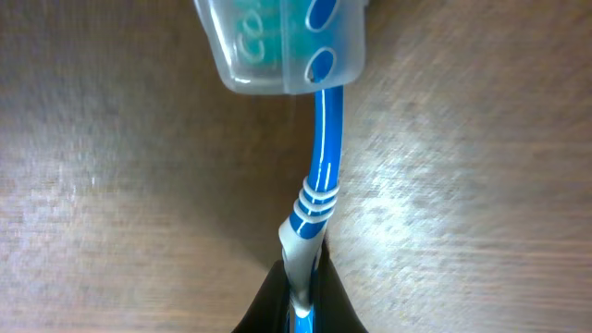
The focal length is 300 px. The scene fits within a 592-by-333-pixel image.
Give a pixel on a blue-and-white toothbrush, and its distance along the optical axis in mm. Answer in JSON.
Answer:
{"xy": [323, 166], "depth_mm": 69}

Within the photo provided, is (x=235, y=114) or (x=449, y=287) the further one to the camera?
(x=449, y=287)

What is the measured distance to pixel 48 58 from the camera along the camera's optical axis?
6.1 centimetres

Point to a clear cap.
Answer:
[282, 42]

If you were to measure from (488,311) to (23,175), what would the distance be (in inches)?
6.08

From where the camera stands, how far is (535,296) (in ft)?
0.34

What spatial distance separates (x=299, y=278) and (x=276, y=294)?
13 mm

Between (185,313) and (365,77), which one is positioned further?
(185,313)

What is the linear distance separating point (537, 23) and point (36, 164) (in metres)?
0.12

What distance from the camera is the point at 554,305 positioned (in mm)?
105

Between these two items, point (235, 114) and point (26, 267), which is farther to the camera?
point (26, 267)

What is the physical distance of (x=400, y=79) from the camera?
61 millimetres

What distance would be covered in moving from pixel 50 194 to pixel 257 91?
0.07 meters

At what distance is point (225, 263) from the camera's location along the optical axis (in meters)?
0.10

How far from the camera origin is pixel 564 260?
0.09 metres

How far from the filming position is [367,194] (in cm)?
7.9

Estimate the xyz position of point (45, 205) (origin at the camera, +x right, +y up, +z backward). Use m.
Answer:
(-0.071, -0.012, -0.085)

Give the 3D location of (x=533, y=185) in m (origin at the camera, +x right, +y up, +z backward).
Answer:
(0.061, -0.005, -0.075)

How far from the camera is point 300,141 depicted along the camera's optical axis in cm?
7.0
